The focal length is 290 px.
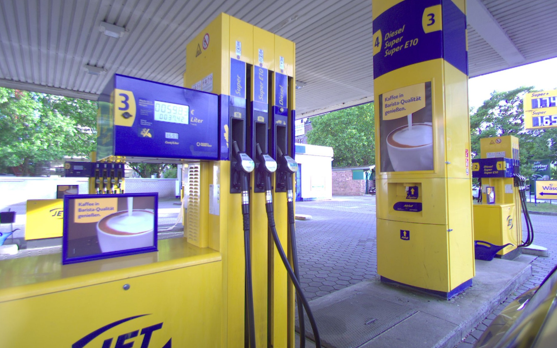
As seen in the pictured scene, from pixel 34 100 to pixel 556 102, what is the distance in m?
42.9

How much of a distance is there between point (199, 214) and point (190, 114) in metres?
7.49

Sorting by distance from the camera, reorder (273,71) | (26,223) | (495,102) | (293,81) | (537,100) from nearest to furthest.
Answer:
(273,71) → (293,81) → (26,223) → (537,100) → (495,102)

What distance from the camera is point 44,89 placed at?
10283 mm

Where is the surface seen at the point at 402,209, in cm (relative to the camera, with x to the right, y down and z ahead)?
(744, 202, 1754)

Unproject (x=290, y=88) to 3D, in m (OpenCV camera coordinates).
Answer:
(0.07, -0.49, 1.72)

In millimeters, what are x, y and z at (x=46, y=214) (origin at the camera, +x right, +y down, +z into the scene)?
(-5198, 870, 6458)

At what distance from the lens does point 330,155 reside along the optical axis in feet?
84.4

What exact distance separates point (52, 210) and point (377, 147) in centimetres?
705

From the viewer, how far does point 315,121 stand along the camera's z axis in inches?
1635

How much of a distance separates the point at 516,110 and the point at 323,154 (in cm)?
1775

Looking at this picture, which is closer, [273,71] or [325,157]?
[273,71]

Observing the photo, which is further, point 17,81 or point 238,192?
point 238,192

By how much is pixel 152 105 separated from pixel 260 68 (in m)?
0.61

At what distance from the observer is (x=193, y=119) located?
1.33 metres

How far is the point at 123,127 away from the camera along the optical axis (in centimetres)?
131

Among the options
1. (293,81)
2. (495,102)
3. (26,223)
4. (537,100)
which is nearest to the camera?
(293,81)

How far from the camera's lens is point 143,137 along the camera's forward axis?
1.36 metres

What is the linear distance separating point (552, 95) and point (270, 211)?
1748 cm

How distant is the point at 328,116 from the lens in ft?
127

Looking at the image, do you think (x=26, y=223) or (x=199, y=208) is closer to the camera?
(x=26, y=223)

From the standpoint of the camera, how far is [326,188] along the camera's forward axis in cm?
2530

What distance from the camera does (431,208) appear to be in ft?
58.7
